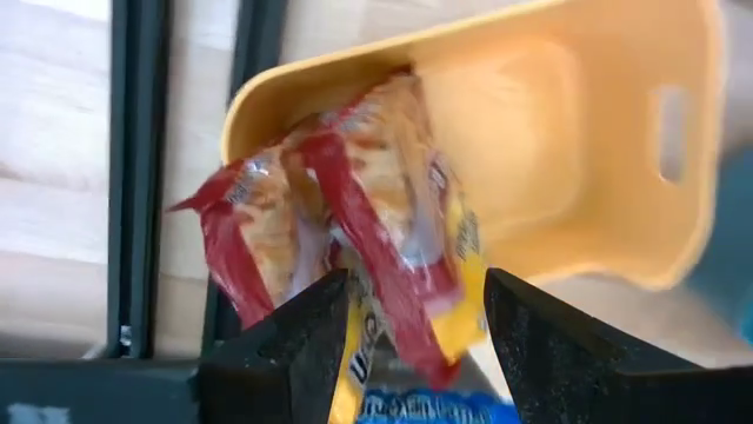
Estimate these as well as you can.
Q1. How far is the blue packet @ (435, 405) displaced sideways from the gripper fingers (inches)?
A1. right by 0.7 inches

Q2. Before approaching the yellow bin @ (565, 130), how far must I move horizontally and vertically to be lined up (inches)?
A2. right by 4.3 inches and up by 1.0 inches

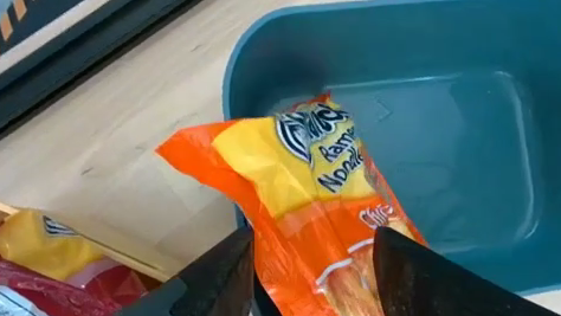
Q3. How far is the teal plastic bin @ (558, 135) displaced sideways from the gripper fingers (inches)?
A3. right by 6.3 inches

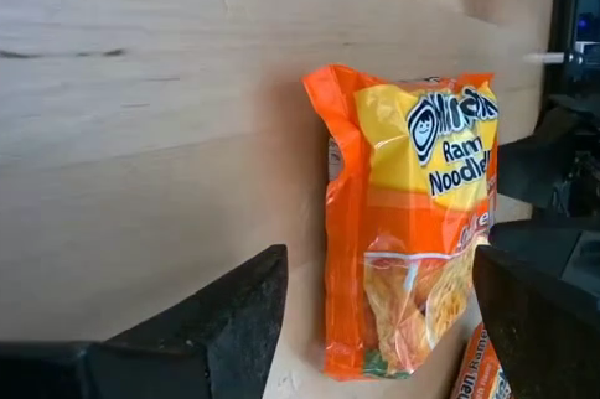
Q4. How far is the packet displaced sideways from the gripper fingers (inches)?
A4. right by 0.4 inches

